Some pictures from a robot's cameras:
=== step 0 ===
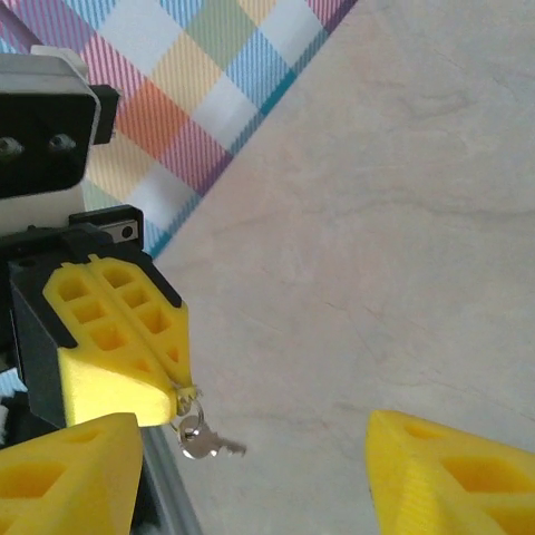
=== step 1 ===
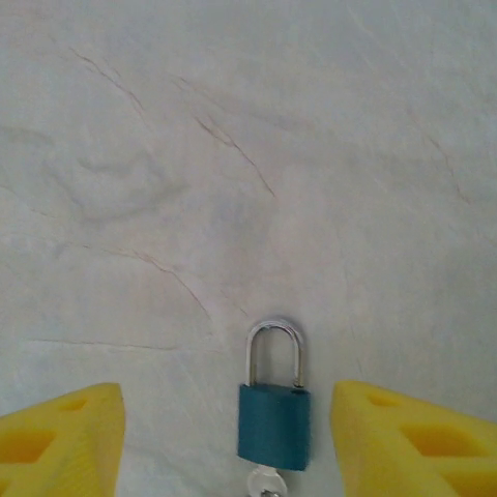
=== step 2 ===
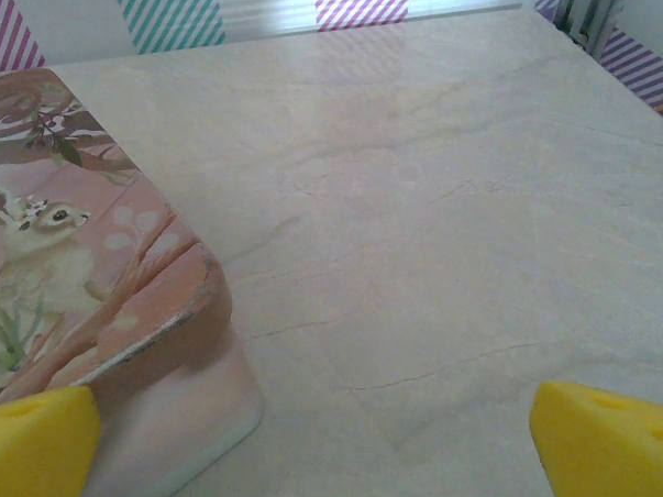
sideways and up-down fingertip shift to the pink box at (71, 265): left by 6.4 centimetres / up by 1.7 centimetres
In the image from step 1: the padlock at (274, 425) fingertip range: 4.9 centimetres
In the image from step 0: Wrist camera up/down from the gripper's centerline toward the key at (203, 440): down
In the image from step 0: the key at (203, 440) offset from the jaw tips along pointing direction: 3.6 centimetres
